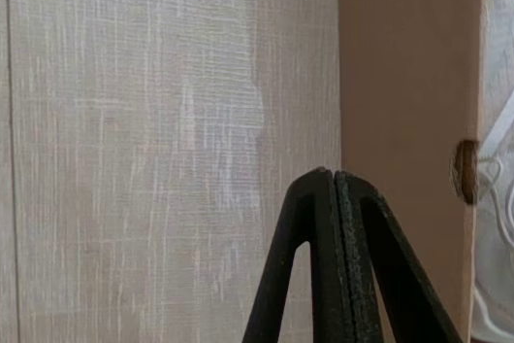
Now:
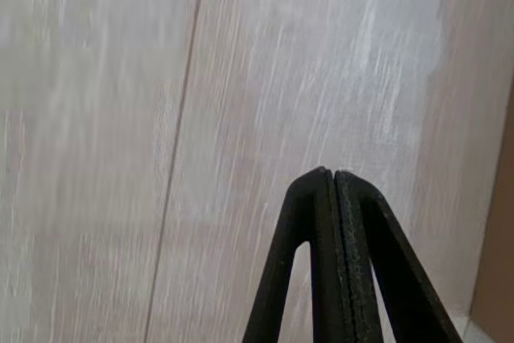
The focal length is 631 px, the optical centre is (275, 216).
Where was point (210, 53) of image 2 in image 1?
[33, 156]
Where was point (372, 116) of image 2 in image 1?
[210, 186]
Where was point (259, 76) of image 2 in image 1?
[87, 169]
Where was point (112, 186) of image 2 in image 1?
out of view
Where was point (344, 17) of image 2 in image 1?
[163, 101]
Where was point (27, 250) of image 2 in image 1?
out of view
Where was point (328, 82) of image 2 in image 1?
[158, 163]
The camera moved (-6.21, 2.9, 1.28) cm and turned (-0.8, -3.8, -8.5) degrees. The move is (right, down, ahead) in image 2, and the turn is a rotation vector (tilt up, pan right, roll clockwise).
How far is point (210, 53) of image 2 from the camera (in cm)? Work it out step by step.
In image 1: (33, 156)
Lens distortion: small
With the camera's turn undone = (33, 156) rotated by (0.8, 3.8, 8.5) degrees = (91, 117)
Disparity in x = 91 − 210 = -119 px
Pixels from centre = 91 − 275 = -184 px
Depth = (focal length × move right − pixels from centre × move ahead) ÷ disparity = (631 × (-6.21) − (-184) × 1.28) ÷ (-119) = (-3918.51 − (-235.52)) ÷ (-119) = -3682.99 ÷ (-119) = 30.9 cm
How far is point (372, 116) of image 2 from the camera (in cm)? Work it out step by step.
In image 1: (210, 186)
Lens distortion: small
With the camera's turn undone = (210, 186) rotated by (0.8, 3.8, 8.5) degrees = (258, 171)
Disparity in x = 258 − 372 = -114 px
Pixels from centre = 258 − 275 = -17 px
Depth = (focal length × move right − pixels from centre × move ahead) ÷ disparity = (631 × (-6.21) − (-17) × 1.28) ÷ (-114) = (-3918.51 − (-21.76)) ÷ (-114) = -3896.75 ÷ (-114) = 34.2 cm
